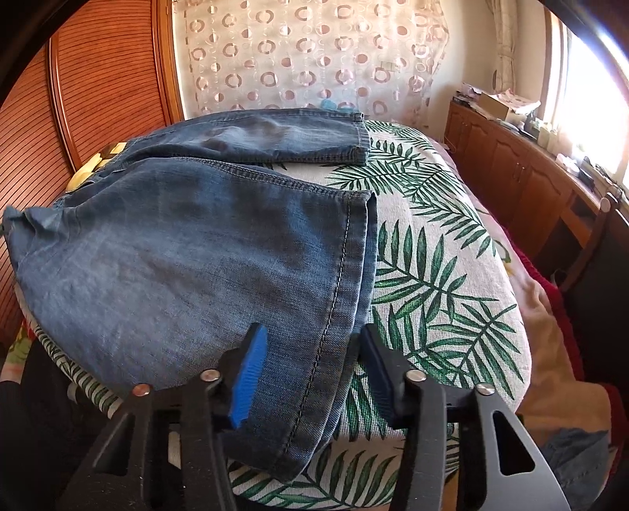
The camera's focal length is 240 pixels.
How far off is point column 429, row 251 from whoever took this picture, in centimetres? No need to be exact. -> 16 centimetres
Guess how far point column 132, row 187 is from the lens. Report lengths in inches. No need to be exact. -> 8 inches
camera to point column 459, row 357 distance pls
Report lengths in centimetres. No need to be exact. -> 11 centimetres
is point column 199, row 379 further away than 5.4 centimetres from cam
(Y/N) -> Y
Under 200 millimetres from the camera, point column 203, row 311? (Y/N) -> Y
